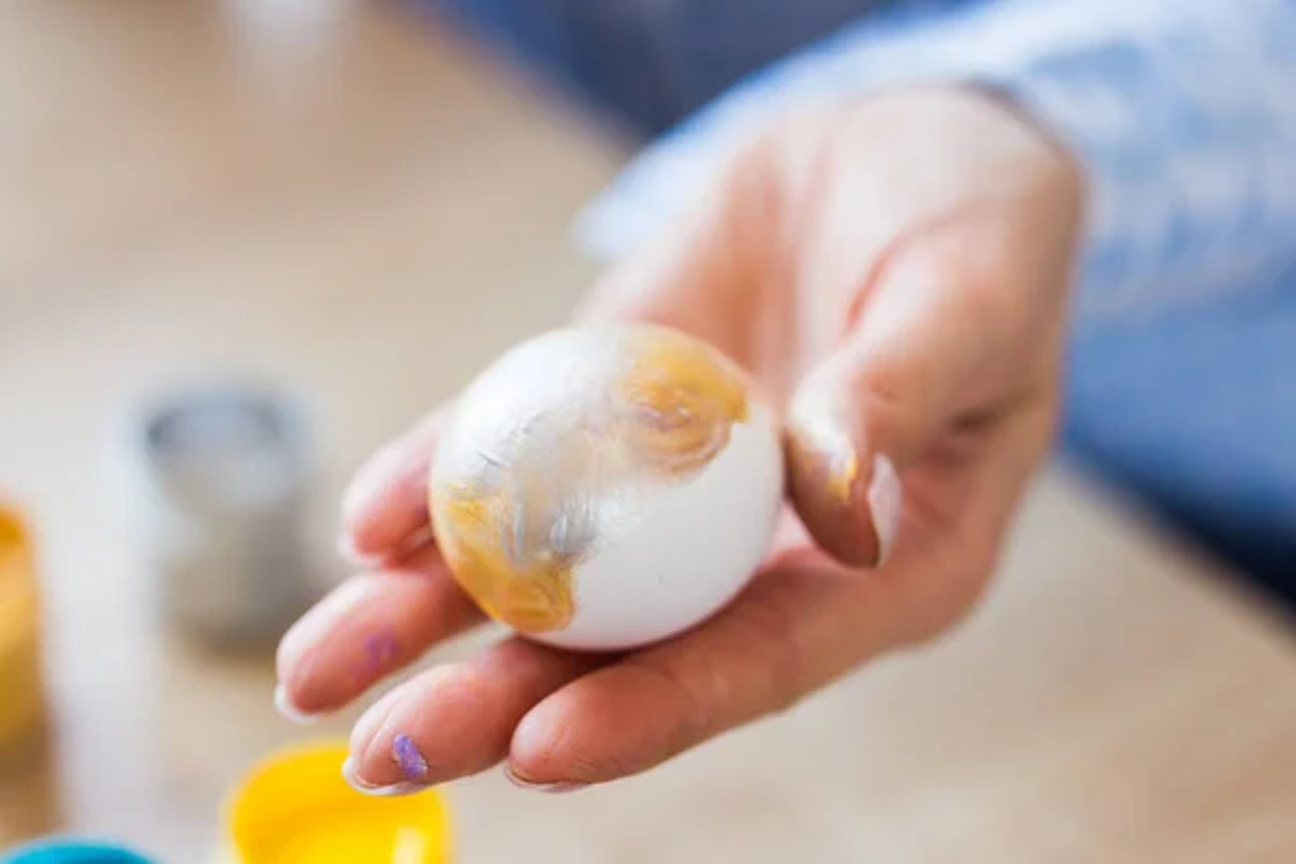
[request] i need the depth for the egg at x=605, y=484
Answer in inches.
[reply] 13.4
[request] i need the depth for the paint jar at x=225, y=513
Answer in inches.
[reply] 16.3
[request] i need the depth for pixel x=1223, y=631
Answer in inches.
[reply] 17.2
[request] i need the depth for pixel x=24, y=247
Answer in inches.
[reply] 20.1
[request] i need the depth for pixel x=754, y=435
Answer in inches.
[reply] 13.9
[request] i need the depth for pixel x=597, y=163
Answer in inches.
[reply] 21.4
